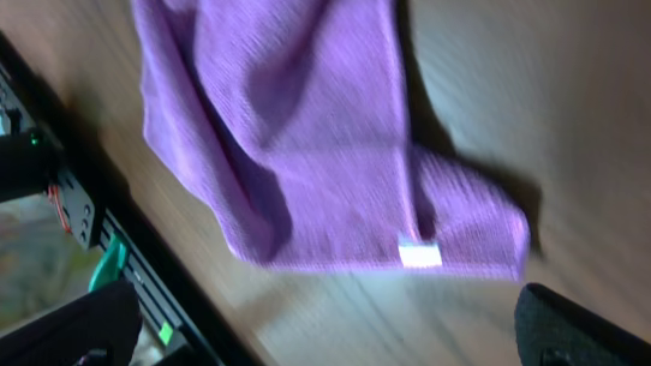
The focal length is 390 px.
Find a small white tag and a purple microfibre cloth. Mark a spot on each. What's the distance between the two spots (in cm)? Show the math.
Small white tag: pixel (420, 256), depth ≈ 18.4 cm
Purple microfibre cloth: pixel (276, 118), depth ≈ 19.5 cm
Offset across the image ≈ 9.6 cm
Depth offset = 19.5 − 18.4 = 1.1 cm
Distance = √(offset across the image² + depth offset²) = √(9.6² + 1.1²) = 9.7 cm
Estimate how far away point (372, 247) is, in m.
0.203
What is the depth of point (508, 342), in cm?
17.6
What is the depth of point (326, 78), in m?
0.197
